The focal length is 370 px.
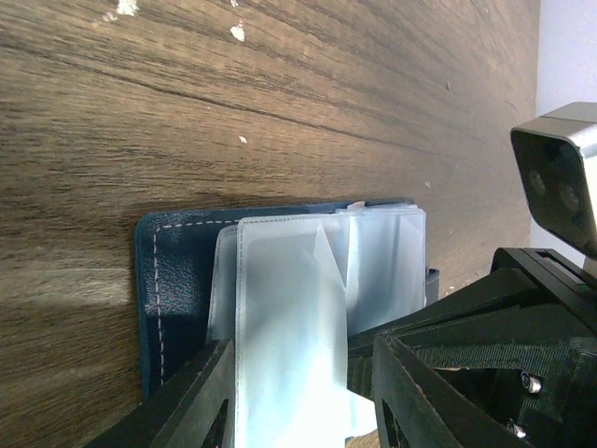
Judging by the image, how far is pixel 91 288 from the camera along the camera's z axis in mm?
77

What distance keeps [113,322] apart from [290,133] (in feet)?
0.26

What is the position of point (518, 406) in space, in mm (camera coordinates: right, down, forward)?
(73, 60, 122)

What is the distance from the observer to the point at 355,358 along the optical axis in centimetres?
13.5

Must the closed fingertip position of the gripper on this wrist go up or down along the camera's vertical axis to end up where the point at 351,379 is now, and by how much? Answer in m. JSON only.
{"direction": "down", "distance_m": 0.023}

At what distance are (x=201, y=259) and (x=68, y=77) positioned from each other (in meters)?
0.05

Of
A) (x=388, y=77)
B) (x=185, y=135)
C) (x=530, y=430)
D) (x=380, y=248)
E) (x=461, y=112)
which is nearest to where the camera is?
(x=185, y=135)

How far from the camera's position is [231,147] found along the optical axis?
105 mm

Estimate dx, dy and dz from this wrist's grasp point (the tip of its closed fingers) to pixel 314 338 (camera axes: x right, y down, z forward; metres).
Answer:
(0.003, 0.002, 0.024)

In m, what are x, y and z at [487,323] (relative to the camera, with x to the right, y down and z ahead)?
(0.063, 0.033, 0.124)

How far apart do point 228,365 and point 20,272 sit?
49 mm

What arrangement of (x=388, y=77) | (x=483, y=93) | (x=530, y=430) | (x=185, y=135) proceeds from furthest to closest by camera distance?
(x=483, y=93) > (x=388, y=77) > (x=530, y=430) > (x=185, y=135)

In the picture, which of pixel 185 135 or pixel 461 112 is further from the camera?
pixel 461 112

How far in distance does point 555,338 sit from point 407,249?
2.77 inches

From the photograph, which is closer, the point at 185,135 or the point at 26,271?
the point at 26,271

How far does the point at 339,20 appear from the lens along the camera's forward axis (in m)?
0.14

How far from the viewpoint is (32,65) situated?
67 millimetres

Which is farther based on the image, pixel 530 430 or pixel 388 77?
pixel 388 77

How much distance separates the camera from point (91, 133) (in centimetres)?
7.6

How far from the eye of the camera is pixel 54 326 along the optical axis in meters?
0.07

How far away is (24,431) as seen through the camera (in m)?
0.07

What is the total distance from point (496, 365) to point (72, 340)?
0.391 feet

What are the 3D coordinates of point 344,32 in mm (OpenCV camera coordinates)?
(17, -79, 148)

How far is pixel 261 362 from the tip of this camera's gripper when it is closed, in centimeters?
1.5

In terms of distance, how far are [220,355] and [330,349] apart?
0.05 meters

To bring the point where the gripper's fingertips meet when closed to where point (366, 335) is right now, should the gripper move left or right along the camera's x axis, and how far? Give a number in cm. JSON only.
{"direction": "right", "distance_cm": 2.4}

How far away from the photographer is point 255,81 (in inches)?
4.37
